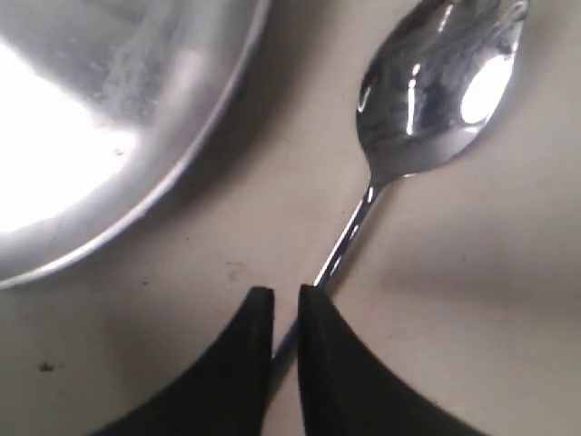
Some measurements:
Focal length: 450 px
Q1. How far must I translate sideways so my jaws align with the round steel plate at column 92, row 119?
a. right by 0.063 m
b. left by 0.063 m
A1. b

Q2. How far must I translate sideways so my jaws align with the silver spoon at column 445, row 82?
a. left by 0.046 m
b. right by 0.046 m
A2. b

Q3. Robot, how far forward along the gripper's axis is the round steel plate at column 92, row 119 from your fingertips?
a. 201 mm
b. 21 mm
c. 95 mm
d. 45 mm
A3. d

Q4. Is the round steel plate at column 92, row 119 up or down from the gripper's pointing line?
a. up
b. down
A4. a

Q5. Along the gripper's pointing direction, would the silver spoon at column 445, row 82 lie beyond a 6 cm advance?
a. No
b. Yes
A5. a

